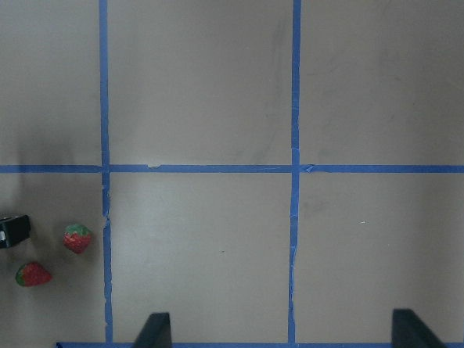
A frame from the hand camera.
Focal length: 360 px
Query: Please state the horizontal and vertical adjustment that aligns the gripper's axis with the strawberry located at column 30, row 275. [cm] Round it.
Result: left 29; down 8
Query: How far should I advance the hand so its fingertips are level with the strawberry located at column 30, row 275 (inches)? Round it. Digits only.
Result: 11
